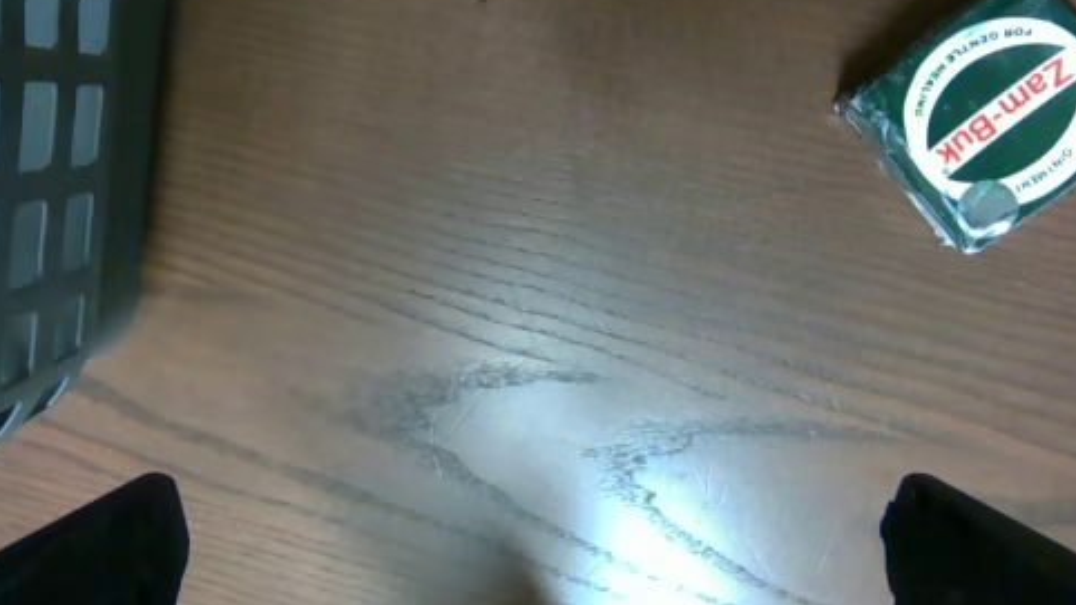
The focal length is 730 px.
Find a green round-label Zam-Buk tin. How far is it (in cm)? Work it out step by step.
Location: (1005, 108)
Endpoints: (939, 31), (1058, 195)
Apparent size = √((1058 − 939)² + (195 − 31)²) = 203 px
Physical size ≈ 6.1 cm
Depth = focal length × physical size ÷ apparent size = 730 × 6.1 ÷ 203 = 21.9 cm
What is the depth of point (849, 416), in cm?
26.4
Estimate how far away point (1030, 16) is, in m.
0.211
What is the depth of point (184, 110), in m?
0.286
